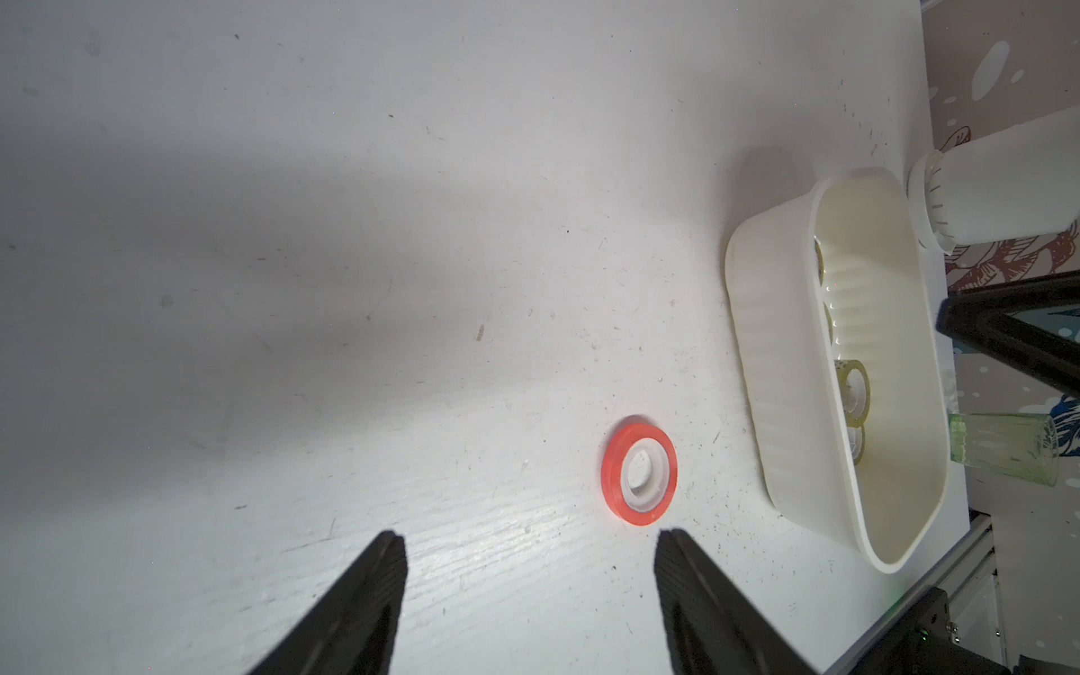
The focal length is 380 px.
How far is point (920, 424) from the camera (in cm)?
29.1
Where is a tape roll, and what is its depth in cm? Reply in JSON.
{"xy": [853, 376], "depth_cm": 29.8}
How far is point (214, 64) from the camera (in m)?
0.142
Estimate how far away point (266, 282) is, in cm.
14.6
